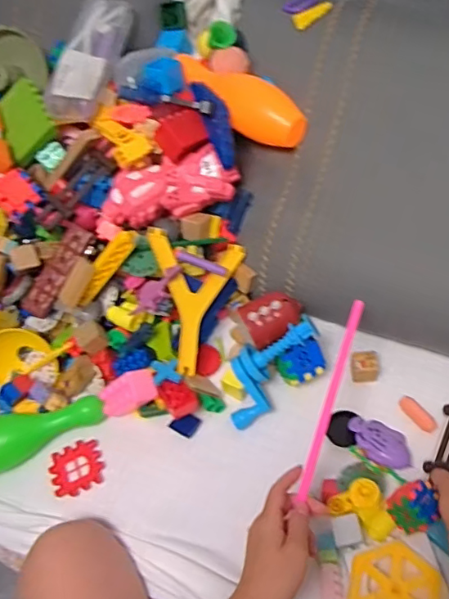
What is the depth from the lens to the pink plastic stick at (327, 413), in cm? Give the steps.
Edges: (359, 300), (299, 502)
Actual span parallel to the image plane ≈ 22.3 cm
Span in pixels = √((359 − 299)² + (502 − 300)²) = 211 px
Focal length ≈ 550 px
Distance from the camera = focal length × actual span / span in pixels = 550 × 22.3 / 211 = 58.1 cm
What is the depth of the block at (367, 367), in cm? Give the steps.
Edges: (365, 351), (365, 383)
Actual span parallel to the image plane ≈ 4.0 cm
Span in pixels = 383 − 351 = 32 px
Distance from the camera = focal length × actual span / span in pixels = 550 × 4.0 / 32 = 68.8 cm
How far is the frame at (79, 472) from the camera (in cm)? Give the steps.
Edges: (76, 441), (76, 497)
Actual span parallel to the image plane ≈ 6.7 cm
Span in pixels = 497 − 441 = 56 px
Distance from the camera = focal length × actual span / span in pixels = 550 × 6.7 / 56 = 65.8 cm
